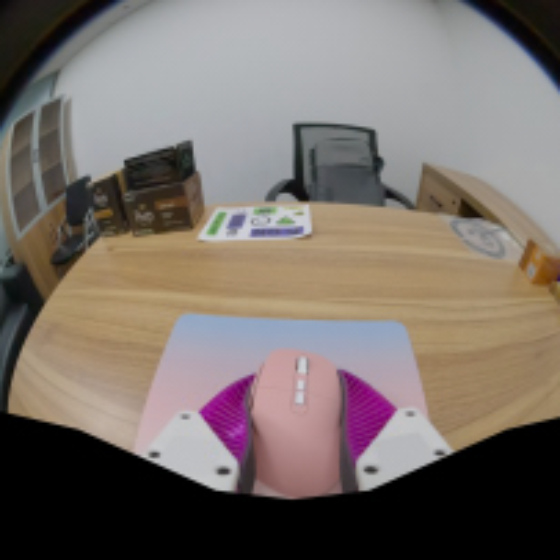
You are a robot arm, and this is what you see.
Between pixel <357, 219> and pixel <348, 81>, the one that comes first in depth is pixel <357, 219>.
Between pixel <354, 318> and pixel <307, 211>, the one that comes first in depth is pixel <354, 318>.
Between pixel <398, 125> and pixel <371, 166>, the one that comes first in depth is pixel <371, 166>.
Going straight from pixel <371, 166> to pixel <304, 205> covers 67.6 cm.
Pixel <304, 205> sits 49.9 cm from the camera.
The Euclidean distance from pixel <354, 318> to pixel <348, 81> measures 156.7 cm.
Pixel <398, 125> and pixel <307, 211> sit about 136.0 cm from each other.
